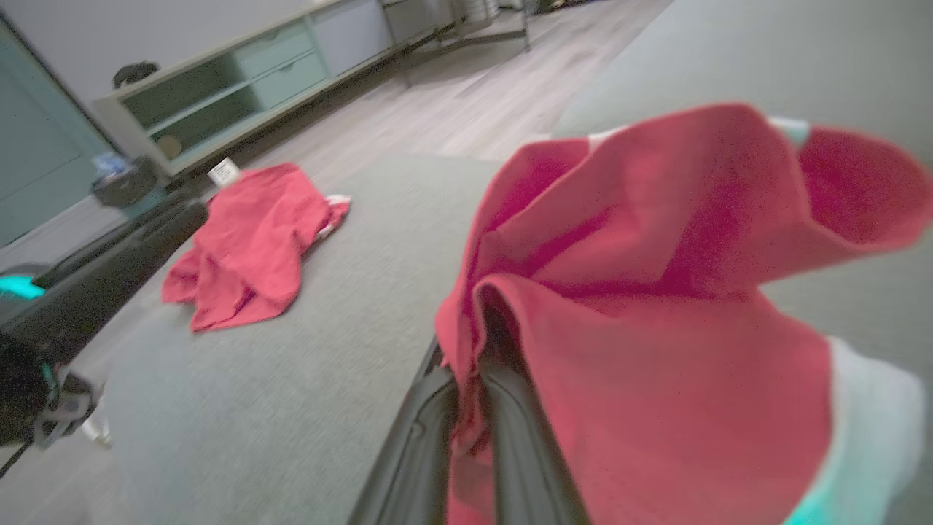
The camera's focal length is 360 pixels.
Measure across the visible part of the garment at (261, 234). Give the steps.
True size ~ 21.7 cm
Endpoints: (205, 328), (300, 170)
Size in the image = sqrt((300 - 205)**2 + (328 - 170)**2) = 184 px
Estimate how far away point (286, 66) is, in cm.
185.6
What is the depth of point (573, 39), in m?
2.006
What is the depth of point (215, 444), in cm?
26.3
